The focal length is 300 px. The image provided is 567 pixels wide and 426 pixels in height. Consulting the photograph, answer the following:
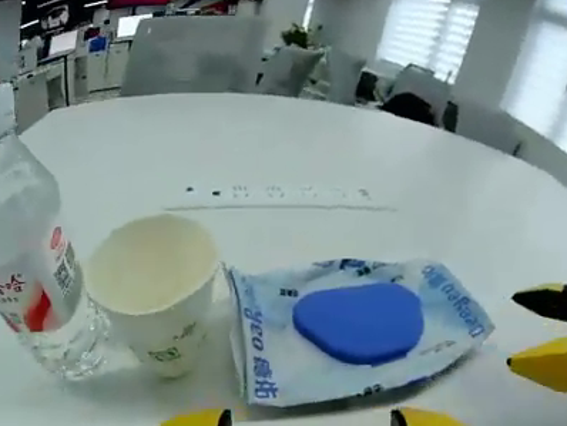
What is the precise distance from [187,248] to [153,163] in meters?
0.308

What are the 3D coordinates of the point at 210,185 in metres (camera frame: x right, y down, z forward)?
(-0.094, -0.036, 0.378)

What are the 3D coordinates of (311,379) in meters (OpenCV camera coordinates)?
(0.016, 0.111, 0.181)

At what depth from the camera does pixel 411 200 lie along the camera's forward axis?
39.6 centimetres

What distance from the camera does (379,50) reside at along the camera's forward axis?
3.822 metres

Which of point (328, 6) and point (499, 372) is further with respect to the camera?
point (328, 6)

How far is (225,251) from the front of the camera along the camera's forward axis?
285 millimetres

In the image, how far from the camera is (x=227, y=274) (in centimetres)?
25.3

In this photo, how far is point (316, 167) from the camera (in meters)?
0.440

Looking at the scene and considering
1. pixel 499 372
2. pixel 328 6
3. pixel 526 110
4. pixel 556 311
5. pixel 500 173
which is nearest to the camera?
pixel 556 311

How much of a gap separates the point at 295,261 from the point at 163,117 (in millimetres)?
494

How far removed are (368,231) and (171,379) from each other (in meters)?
0.247

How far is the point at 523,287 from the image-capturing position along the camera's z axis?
273mm

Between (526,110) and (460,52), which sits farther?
(460,52)

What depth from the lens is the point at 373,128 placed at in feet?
2.066

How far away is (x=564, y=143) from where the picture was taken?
143.5cm

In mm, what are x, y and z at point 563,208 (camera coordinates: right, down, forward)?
(681, -50, 512)

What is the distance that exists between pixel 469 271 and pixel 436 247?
49 millimetres

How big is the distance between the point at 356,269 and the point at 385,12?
4654mm

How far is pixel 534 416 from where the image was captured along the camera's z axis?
144 millimetres

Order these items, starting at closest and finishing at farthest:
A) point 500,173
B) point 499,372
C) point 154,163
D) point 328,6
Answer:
point 499,372 → point 154,163 → point 500,173 → point 328,6

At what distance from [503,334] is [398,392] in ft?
0.456
